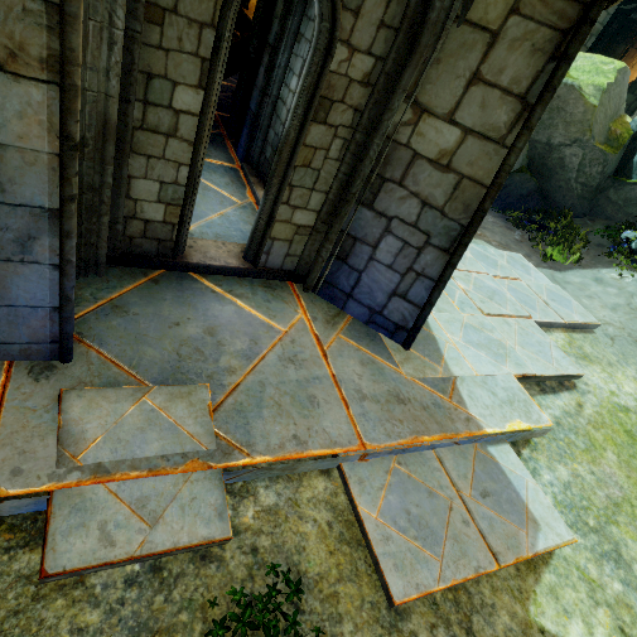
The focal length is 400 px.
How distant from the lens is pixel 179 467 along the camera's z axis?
2.85 m

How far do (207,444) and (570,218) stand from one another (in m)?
11.7

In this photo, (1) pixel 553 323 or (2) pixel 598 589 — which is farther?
(1) pixel 553 323

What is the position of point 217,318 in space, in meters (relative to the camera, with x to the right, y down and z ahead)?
(-1.04, -0.01, 4.07)

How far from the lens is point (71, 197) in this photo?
2.33 m

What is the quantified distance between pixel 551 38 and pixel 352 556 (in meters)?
4.22

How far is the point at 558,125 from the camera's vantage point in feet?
36.3

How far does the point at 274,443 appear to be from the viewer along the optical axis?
3299 mm

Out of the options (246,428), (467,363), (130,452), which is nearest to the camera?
(130,452)

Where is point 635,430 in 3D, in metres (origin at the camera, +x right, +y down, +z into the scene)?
(4.43, 1.57, 6.03)

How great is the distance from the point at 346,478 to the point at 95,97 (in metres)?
3.56

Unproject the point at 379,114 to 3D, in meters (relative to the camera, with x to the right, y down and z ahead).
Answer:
(0.57, -1.96, 3.85)

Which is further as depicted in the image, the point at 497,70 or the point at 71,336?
the point at 497,70

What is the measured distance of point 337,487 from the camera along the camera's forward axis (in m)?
3.49

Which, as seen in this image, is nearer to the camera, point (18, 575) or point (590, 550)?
point (18, 575)

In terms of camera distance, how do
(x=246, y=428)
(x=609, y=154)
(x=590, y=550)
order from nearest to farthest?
(x=246, y=428) < (x=590, y=550) < (x=609, y=154)

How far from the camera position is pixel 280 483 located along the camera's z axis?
3307 mm

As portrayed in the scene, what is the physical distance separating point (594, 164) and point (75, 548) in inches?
531

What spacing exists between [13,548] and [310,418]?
2.22 metres

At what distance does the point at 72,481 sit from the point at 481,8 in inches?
179

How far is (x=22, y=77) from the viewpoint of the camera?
1.93m

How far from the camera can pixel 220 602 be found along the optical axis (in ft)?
8.44

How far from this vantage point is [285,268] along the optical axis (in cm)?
490
